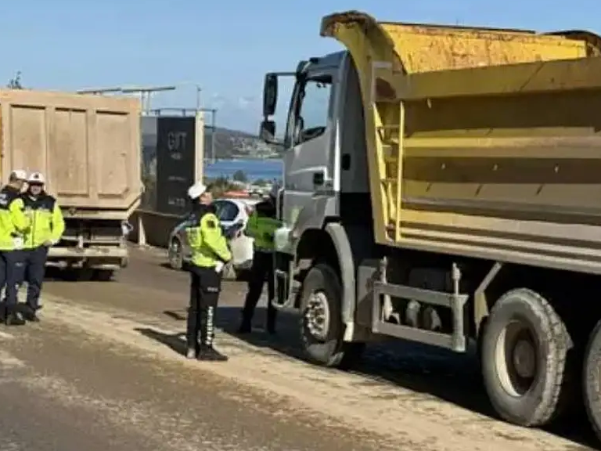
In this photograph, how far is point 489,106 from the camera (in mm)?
9327

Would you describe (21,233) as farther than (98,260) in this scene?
No

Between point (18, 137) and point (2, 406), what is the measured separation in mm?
10734

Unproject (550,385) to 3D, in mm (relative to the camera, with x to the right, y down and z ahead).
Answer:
(1692, 1083, 8701)

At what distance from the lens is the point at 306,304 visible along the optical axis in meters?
11.9

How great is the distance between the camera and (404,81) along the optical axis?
407 inches

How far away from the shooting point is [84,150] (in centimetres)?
1989

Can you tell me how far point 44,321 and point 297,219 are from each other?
12.6 feet

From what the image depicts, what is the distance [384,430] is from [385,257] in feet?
8.30

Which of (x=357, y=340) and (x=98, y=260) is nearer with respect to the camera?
(x=357, y=340)

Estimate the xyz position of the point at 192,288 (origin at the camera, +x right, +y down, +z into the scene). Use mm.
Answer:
(-1016, 591, 12037)

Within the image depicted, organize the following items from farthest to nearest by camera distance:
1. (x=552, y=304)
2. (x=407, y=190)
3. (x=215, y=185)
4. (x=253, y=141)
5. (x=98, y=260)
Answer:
1. (x=215, y=185)
2. (x=98, y=260)
3. (x=253, y=141)
4. (x=407, y=190)
5. (x=552, y=304)

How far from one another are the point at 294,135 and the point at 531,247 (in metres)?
3.90

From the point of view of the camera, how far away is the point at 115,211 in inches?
792

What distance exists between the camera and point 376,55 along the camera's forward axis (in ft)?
35.1

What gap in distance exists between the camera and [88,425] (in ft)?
28.2

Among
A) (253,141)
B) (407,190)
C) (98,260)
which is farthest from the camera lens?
(98,260)

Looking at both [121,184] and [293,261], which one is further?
[121,184]

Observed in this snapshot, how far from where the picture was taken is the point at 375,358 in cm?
1237

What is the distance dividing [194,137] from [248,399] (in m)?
18.0

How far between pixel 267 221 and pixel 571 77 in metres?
5.44

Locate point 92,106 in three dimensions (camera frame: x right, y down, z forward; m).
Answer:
(-3.23, -1.85, 19.96)

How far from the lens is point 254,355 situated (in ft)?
40.3
